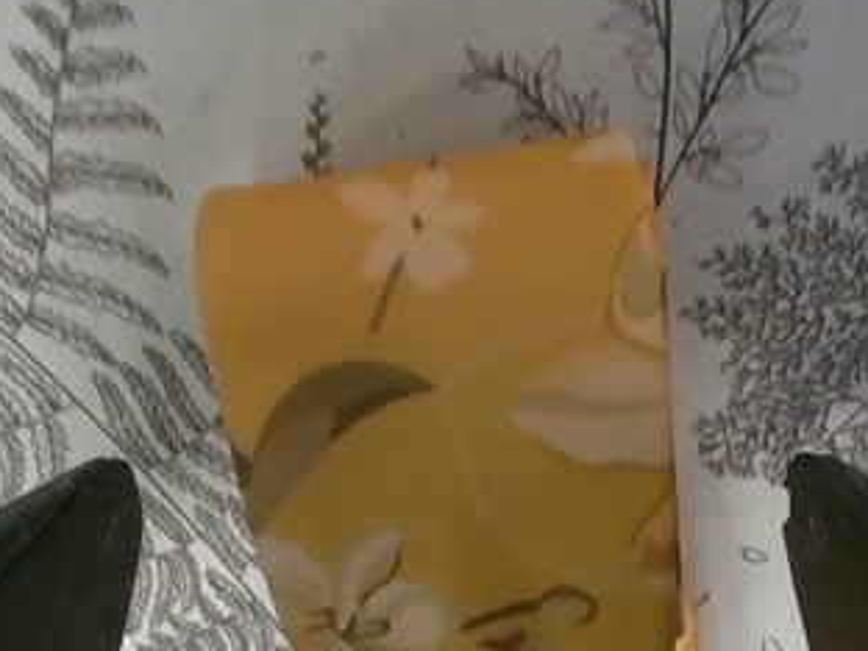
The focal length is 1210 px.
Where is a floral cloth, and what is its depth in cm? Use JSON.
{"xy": [432, 296], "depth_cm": 10.9}
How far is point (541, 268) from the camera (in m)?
0.108
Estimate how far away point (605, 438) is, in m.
0.111
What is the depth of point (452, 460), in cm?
11.2
